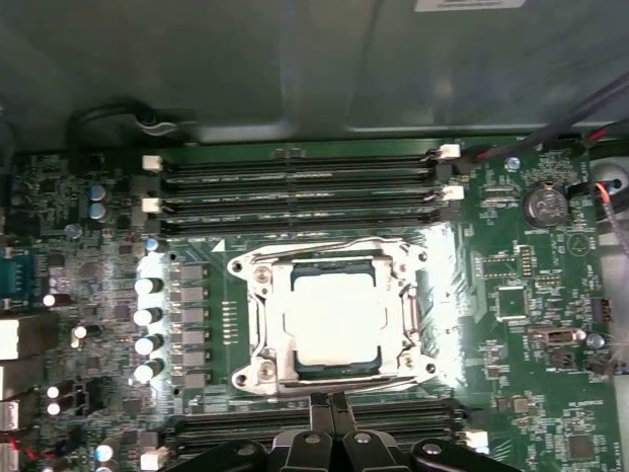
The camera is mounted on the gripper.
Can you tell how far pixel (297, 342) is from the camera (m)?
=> 0.190 meters or so.
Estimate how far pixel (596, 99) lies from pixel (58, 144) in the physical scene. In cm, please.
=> Roughly 23.2 centimeters.
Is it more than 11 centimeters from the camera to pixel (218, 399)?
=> Yes.
